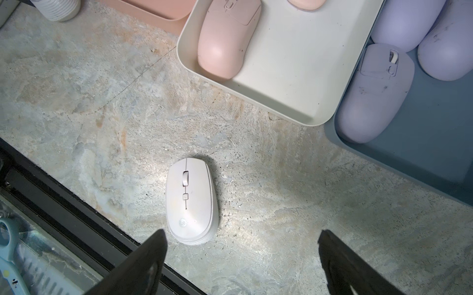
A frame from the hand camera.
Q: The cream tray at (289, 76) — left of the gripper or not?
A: no
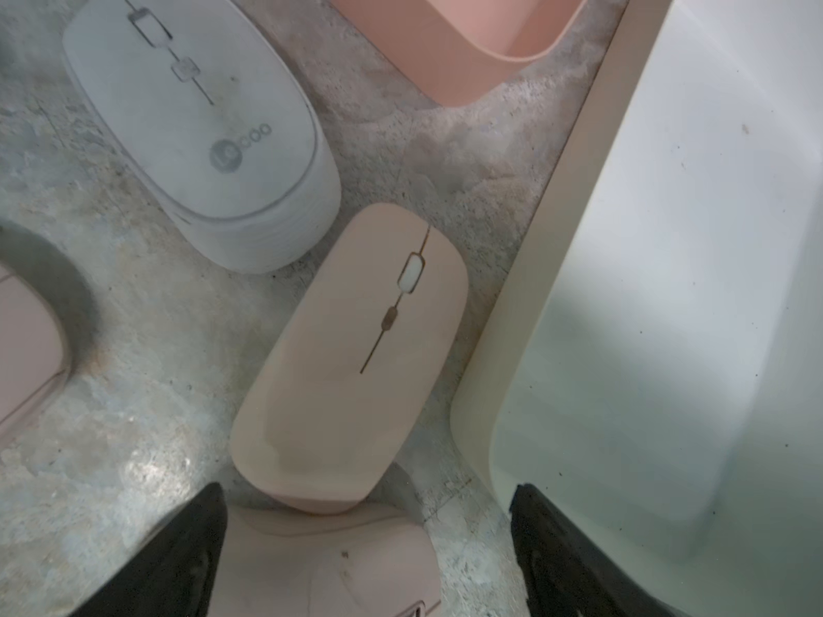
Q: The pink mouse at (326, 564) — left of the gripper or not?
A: yes
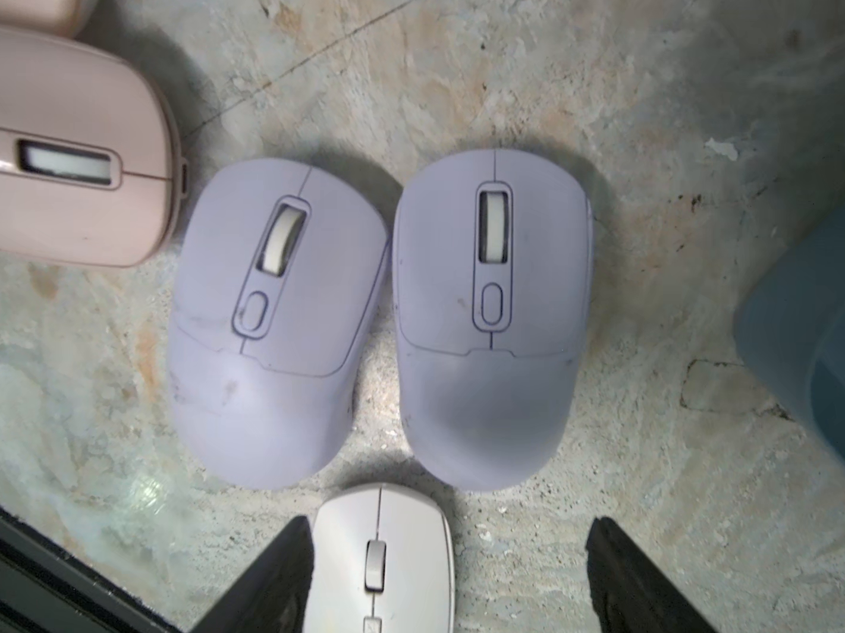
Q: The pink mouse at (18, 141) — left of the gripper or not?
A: yes
